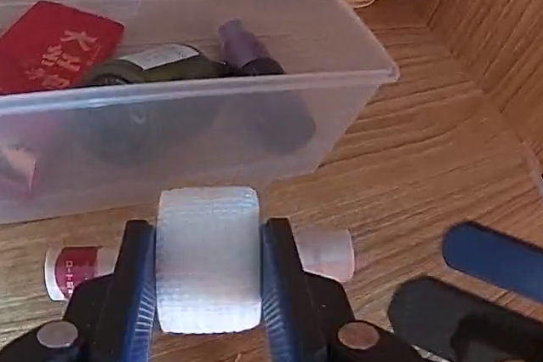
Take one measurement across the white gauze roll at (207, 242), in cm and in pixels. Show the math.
Physical size ~ 3.7 cm
Opposite edges: (207, 187), (209, 333)
Size in the image = sqrt((209 - 207)**2 + (333 - 187)**2) = 146 px
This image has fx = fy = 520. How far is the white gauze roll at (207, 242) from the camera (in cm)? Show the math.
Distance = focal length * physical size / size in the image = 520 * 3.7 / 146 = 13.2 cm
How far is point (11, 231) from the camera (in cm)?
19.5
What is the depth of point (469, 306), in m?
0.117
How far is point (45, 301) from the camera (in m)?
0.179
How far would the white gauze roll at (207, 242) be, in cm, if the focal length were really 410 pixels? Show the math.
Distance = focal length * physical size / size in the image = 410 * 3.7 / 146 = 10.4 cm
